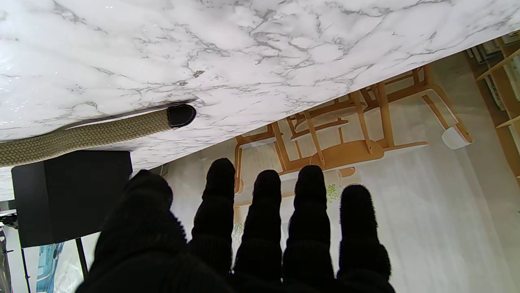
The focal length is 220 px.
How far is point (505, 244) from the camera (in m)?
0.435
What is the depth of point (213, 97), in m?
0.297
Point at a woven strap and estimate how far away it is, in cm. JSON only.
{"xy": [35, 149], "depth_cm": 28.6}
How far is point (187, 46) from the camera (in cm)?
18.2
